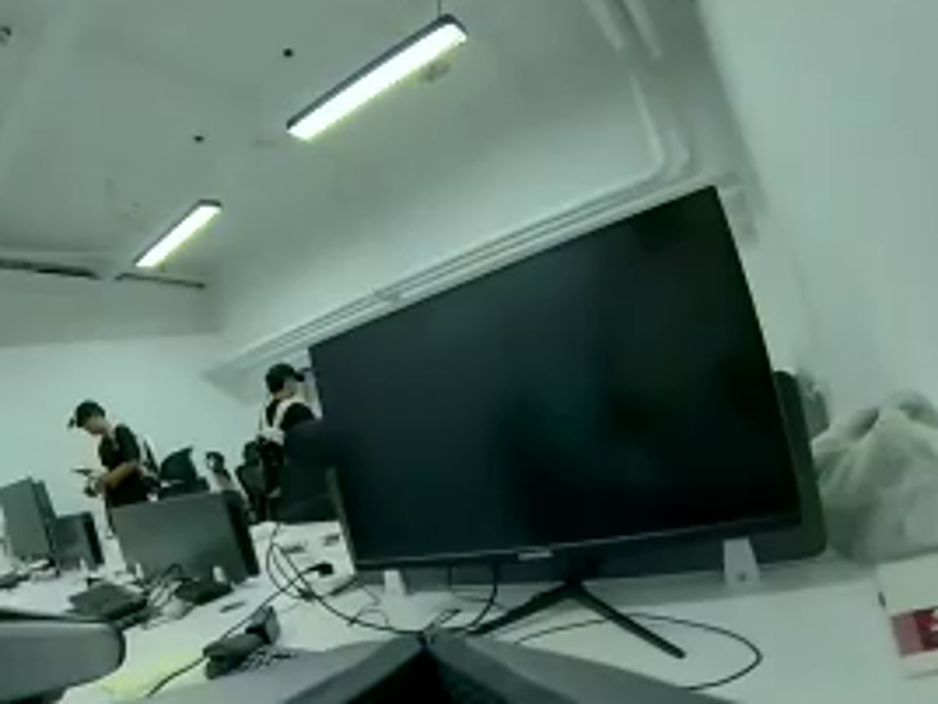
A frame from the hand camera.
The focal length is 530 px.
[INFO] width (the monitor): 35.5 centimetres.
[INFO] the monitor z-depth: 58.6 centimetres.
